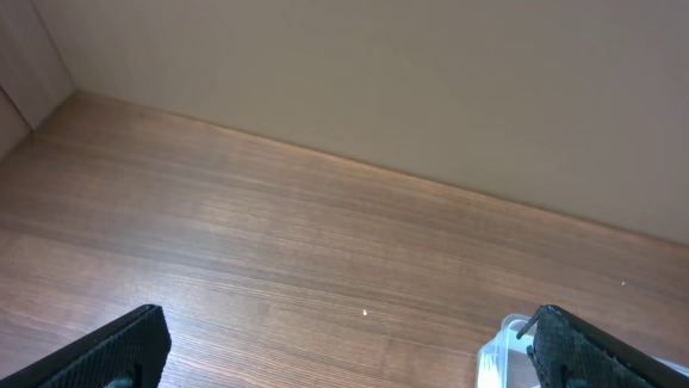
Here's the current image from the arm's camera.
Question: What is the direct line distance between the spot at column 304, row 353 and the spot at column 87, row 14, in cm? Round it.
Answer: 58 centimeters

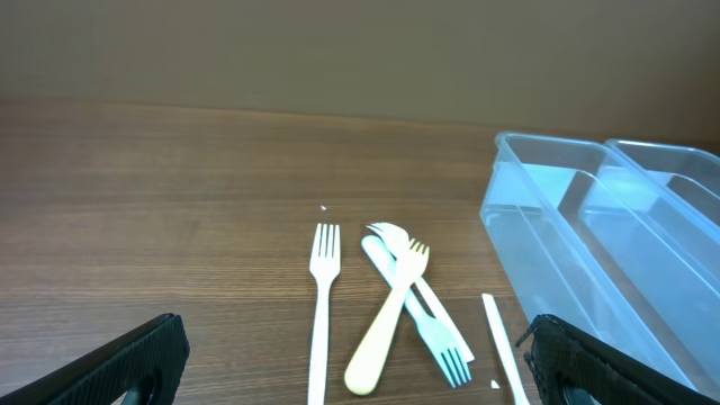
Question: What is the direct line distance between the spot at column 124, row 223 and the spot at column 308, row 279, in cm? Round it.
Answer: 19 centimeters

